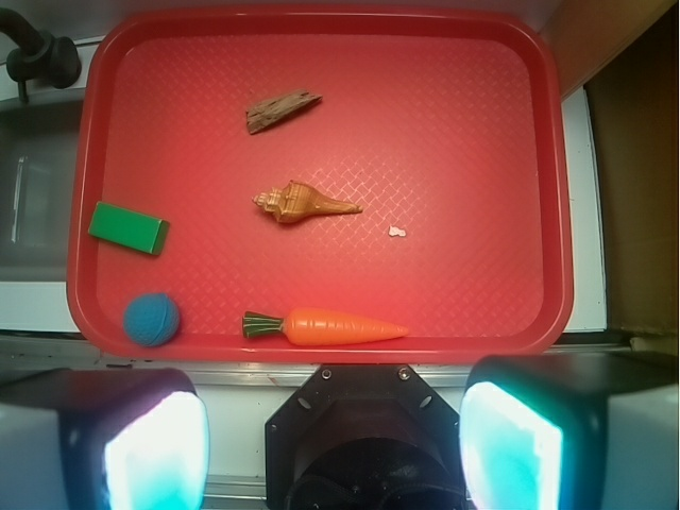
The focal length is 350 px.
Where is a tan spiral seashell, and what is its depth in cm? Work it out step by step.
Location: (301, 202)
Opposite edges: (304, 184), (310, 216)
Apparent size = √((310 − 304)² + (216 − 184)²) = 33 px
Physical size ≈ 2.6 cm
Distance from the camera = focal length × physical size ÷ apparent size = 350 × 2.6 ÷ 33 = 27.6 cm
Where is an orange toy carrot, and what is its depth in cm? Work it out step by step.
Location: (334, 327)
Opposite edges: (242, 327), (405, 327)
Apparent size = 405 − 242 = 163 px
Physical size ≈ 12.6 cm
Distance from the camera = focal length × physical size ÷ apparent size = 350 × 12.6 ÷ 163 = 27.1 cm
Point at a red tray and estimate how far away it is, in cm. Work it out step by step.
Location: (531, 159)
Opposite edges: (76, 182), (563, 189)
Apparent size = √((563 − 76)² + (189 − 182)²) = 487 px
Physical size ≈ 40.4 cm
Distance from the camera = focal length × physical size ÷ apparent size = 350 × 40.4 ÷ 487 = 29.0 cm
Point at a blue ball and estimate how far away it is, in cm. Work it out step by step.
Location: (153, 319)
Opposite edges: (123, 320), (180, 320)
Apparent size = 180 − 123 = 57 px
Physical size ≈ 4.1 cm
Distance from the camera = focal length × physical size ÷ apparent size = 350 × 4.1 ÷ 57 = 25.2 cm
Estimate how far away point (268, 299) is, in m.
0.283
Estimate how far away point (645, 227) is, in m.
0.249
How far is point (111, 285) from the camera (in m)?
0.285
